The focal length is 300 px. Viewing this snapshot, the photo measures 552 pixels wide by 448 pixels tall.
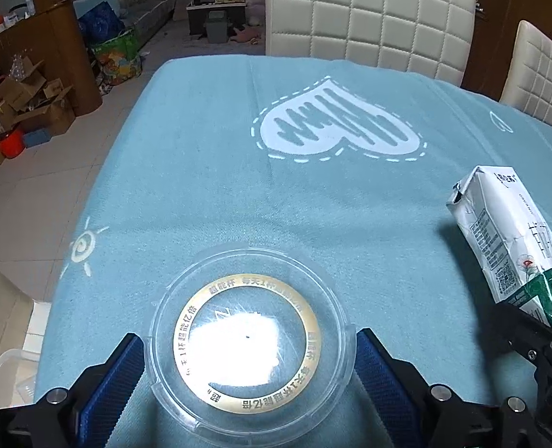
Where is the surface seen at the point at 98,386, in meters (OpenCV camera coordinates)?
(-0.050, 0.046, 0.064)

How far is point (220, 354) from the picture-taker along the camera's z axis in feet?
0.321

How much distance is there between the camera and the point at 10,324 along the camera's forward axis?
34.2 cm

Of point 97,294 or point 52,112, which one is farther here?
point 52,112

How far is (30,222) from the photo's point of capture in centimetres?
108.4

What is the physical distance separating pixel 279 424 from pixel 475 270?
0.550 feet

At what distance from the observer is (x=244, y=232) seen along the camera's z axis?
0.579ft

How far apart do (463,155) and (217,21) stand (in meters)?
2.858

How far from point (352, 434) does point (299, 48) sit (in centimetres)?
51.0

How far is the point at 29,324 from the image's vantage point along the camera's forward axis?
1.291ft

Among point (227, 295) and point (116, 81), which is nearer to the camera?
point (227, 295)

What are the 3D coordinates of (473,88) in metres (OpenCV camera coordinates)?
(0.416, -0.291, 0.471)

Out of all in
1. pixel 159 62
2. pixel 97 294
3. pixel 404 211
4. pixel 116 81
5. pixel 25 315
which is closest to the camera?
pixel 97 294

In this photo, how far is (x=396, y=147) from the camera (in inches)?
9.63

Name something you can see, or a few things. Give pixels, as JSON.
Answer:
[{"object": "clear round plastic lid", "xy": [249, 346]}]

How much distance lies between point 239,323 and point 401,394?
63mm

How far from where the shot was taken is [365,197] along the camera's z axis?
0.662 ft

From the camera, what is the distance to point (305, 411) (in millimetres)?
90
